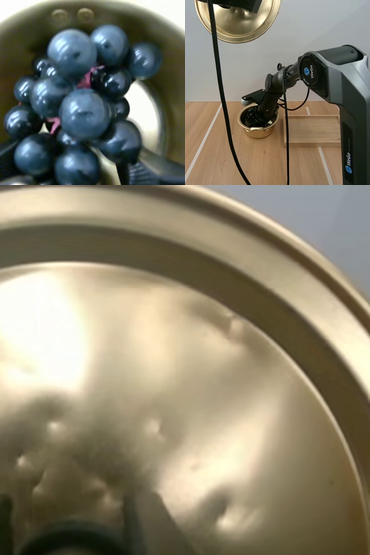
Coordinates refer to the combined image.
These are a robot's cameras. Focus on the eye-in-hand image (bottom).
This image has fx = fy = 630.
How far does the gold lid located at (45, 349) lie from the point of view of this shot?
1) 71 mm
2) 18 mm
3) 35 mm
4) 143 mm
4
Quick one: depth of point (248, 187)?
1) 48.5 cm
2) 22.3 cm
1
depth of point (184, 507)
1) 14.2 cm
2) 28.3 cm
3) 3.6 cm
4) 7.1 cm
1
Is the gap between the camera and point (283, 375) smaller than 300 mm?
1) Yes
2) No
1
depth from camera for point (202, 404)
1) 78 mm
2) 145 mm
2
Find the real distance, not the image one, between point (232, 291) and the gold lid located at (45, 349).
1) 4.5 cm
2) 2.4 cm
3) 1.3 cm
1
